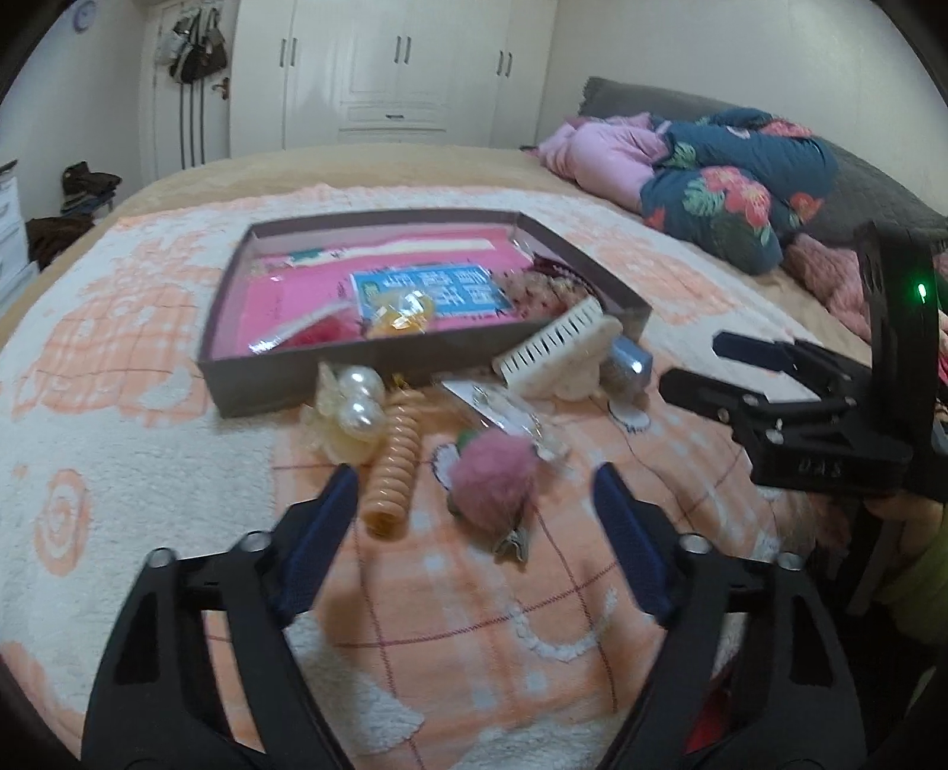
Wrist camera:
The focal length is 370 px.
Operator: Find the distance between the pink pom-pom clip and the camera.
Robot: The depth is 12.7 centimeters.
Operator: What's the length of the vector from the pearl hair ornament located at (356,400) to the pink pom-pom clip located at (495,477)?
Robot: About 6.3 centimeters apart.
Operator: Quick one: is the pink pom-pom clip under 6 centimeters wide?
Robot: yes
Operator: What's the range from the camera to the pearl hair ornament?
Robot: I'd say 14.2 centimeters.
